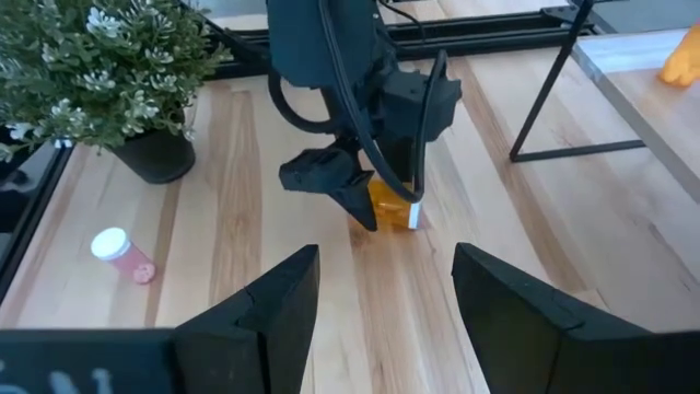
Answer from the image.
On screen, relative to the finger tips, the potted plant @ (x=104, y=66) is higher.
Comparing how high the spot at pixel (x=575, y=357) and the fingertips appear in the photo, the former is lower.
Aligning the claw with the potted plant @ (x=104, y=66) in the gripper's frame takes 8 in to the left and 2 in up.
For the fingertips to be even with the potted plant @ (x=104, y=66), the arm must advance 8 in.
